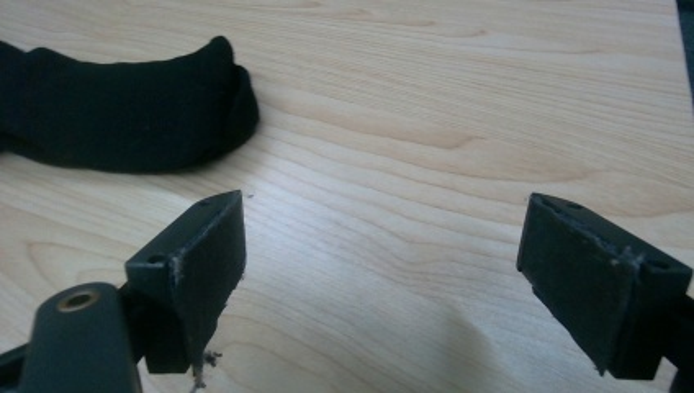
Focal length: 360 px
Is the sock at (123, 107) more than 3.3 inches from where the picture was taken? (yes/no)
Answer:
yes
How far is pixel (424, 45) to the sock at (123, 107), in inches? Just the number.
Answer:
6.8
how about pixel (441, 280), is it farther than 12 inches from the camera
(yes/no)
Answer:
no
